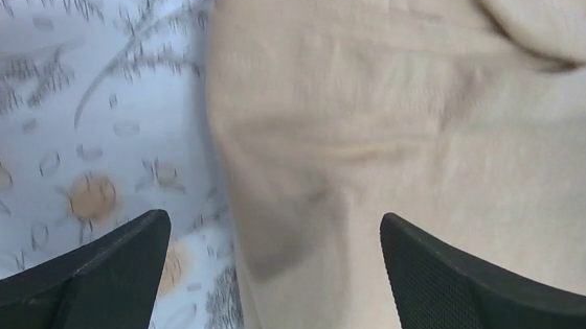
* **the tan cloth near 359,108 camera range:** 6.8 inches
* **the tan cloth near 359,108 horizontal offset from tool tip:** Right: 1.4 inches
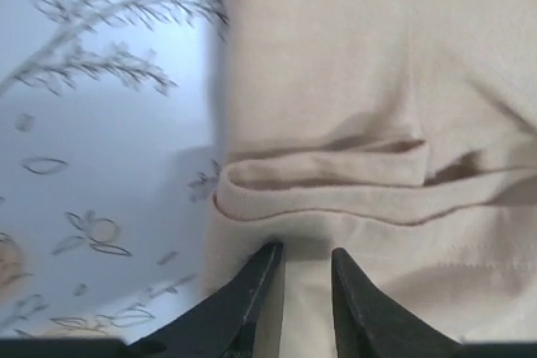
* **the tan cloth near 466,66 camera range:** 6.1 inches
* **the tan cloth horizontal offset from tool tip:** Right: 2.0 inches
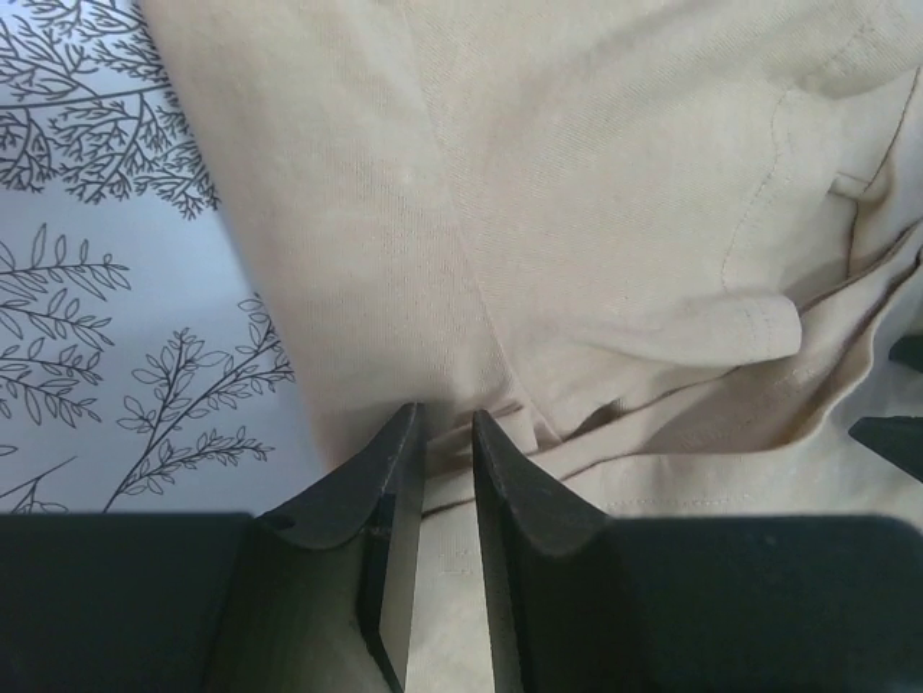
* **the tan cloth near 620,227 camera range:** 6.5 inches
* **the tan cloth horizontal offset from tool tip:** Right: 2.0 inches
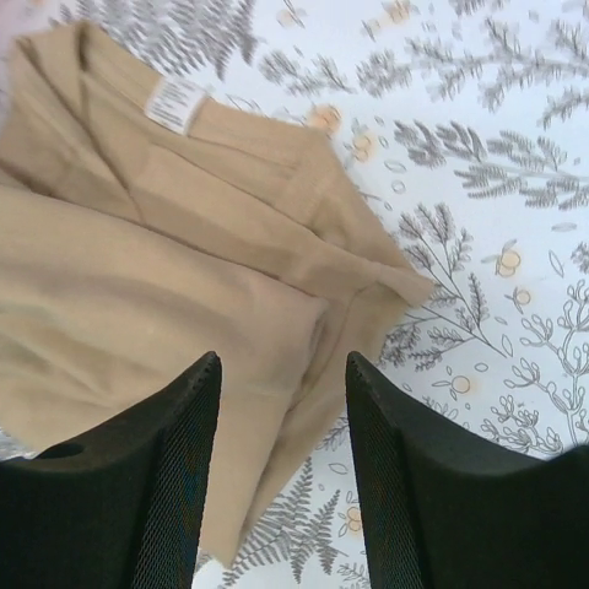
* **the tan cloth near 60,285 camera range:** 9.6 inches
* **the tan cloth horizontal offset from tool tip:** Left: 4.5 inches
